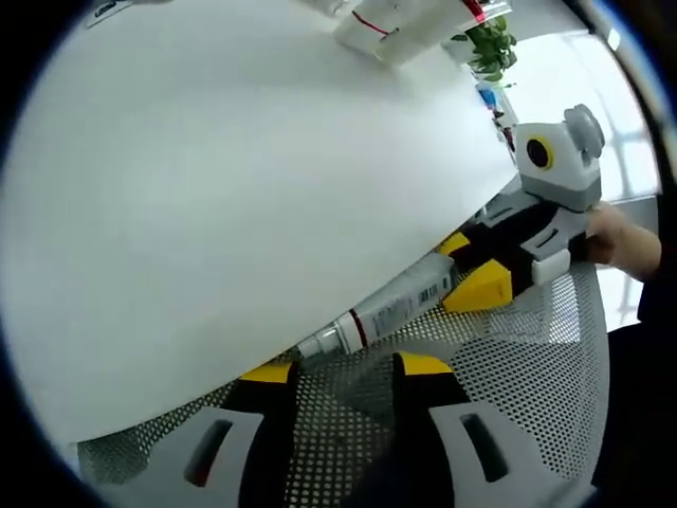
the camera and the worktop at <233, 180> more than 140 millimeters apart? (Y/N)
N.
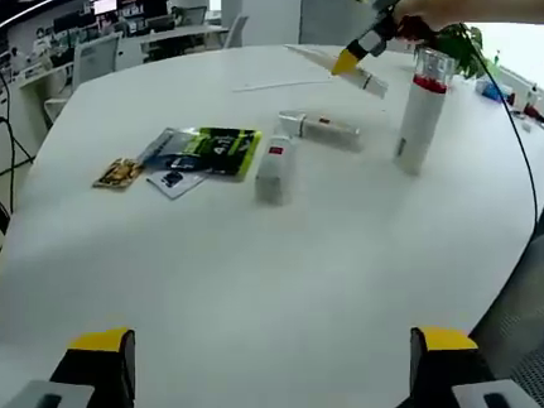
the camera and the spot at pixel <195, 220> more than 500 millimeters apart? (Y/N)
N.
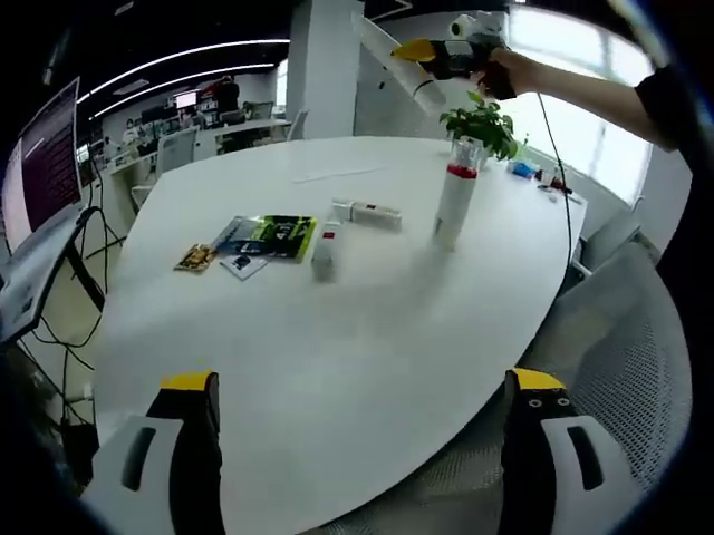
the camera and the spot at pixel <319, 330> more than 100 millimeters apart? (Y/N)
Y.
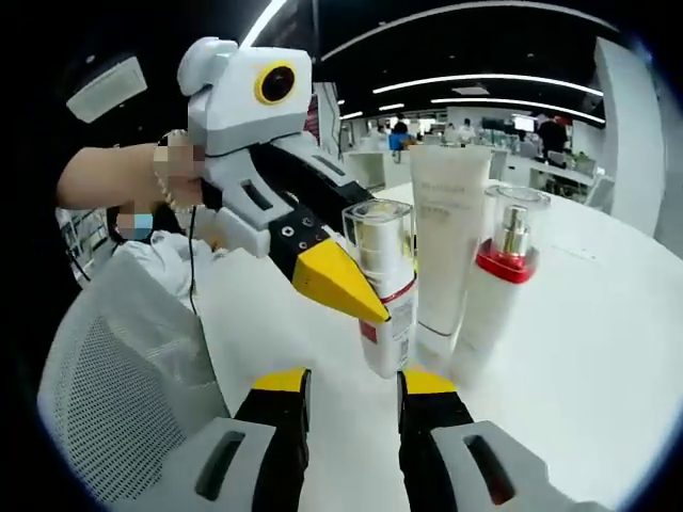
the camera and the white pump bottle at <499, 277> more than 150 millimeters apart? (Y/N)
N.
